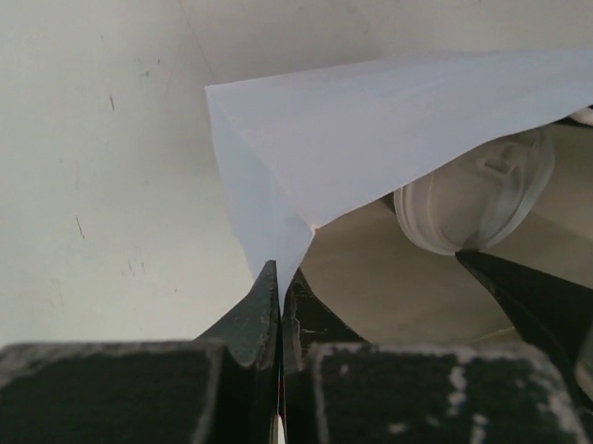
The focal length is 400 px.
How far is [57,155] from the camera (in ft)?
1.412

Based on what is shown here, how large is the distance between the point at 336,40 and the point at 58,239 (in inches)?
14.38

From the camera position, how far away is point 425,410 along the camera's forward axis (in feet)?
0.100

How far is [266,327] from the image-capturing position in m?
0.086

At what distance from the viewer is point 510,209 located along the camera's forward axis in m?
0.228

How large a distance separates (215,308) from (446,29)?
0.382 m

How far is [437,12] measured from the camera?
438 millimetres

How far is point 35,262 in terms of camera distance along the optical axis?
1.361 feet

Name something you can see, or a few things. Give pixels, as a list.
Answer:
- white bag (375,136)

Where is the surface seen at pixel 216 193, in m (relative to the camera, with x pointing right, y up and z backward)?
(-0.083, 0.029, -0.419)

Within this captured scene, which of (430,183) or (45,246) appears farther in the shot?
(45,246)

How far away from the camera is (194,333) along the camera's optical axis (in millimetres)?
400

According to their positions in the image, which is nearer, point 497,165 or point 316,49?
point 497,165

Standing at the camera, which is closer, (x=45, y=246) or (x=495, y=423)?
(x=495, y=423)

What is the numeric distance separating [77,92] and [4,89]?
0.286ft

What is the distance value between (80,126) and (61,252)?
0.139 metres

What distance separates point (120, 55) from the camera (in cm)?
44.4

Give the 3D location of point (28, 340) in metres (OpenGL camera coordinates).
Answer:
(-0.275, -0.122, -0.404)
